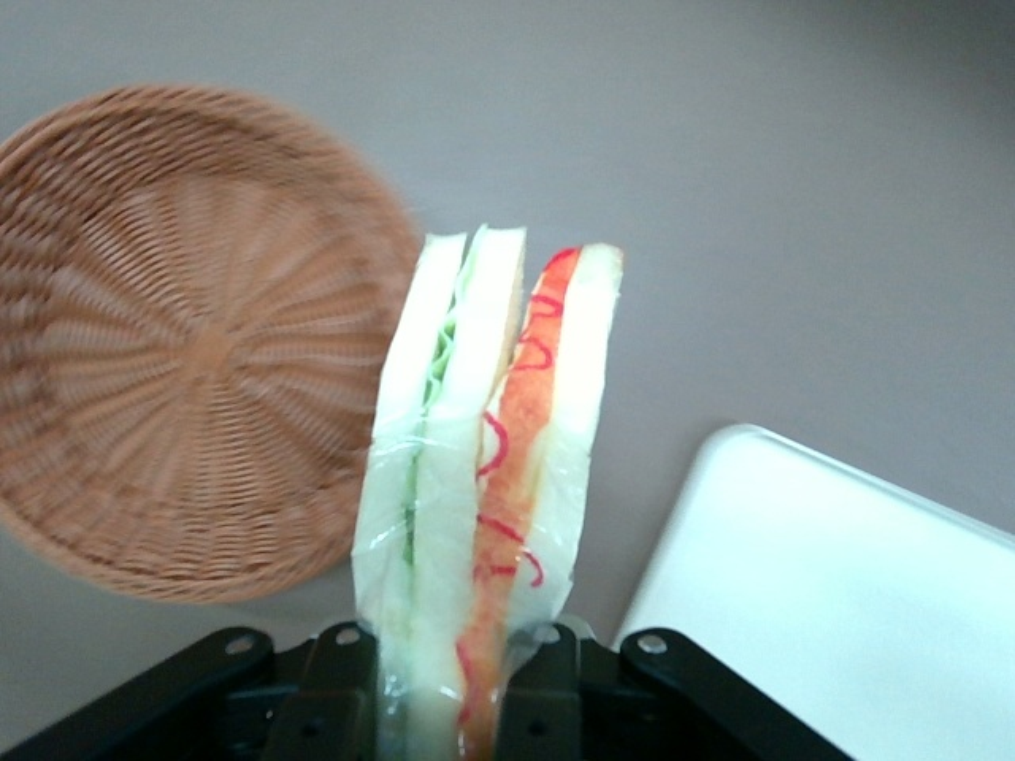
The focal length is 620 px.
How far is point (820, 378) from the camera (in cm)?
42.6
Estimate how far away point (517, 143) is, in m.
0.40
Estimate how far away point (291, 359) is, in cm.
38.6
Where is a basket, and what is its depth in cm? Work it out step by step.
Position in the image: (206, 260)
Edge pixels: (209, 89), (209, 601)
Size in the image = 601 − 89 = 512 px
Actual size ≈ 29.0 cm
Distance = focal length × actual size / size in the image = 620 × 29.0 / 512 = 35.1 cm
